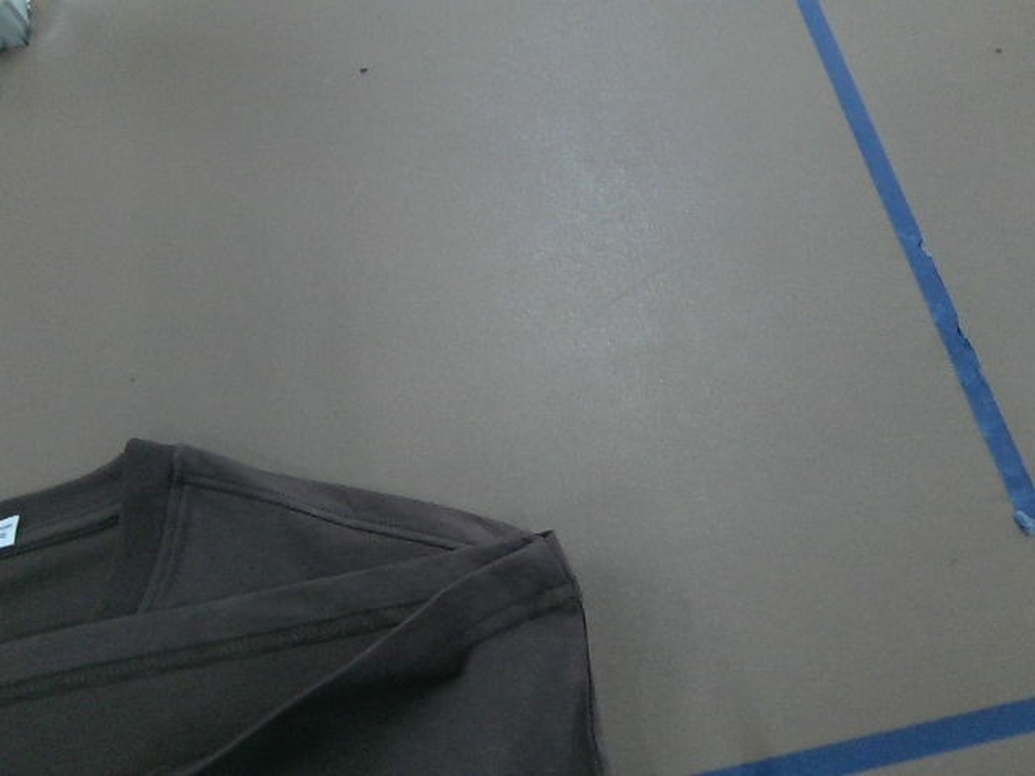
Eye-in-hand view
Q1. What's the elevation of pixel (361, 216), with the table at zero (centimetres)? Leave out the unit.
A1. 0.0

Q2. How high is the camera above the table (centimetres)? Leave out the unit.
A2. 27.8

